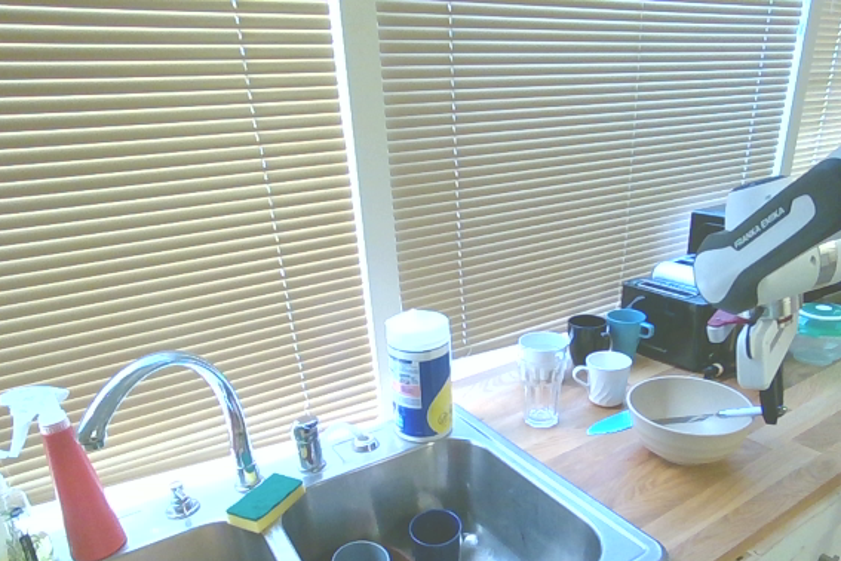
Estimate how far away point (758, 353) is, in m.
0.748
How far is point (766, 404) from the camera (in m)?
0.850
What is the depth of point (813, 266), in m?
0.653
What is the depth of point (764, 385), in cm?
76.0
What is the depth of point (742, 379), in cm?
77.1
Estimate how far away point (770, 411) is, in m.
0.854
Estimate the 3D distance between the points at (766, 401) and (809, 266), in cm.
26.3
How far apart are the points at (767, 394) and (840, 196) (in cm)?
41.0
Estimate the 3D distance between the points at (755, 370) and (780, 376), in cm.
12.5
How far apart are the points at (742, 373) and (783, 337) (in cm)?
11.2
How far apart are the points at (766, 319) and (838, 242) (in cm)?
15.0
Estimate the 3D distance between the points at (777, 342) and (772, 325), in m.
0.040
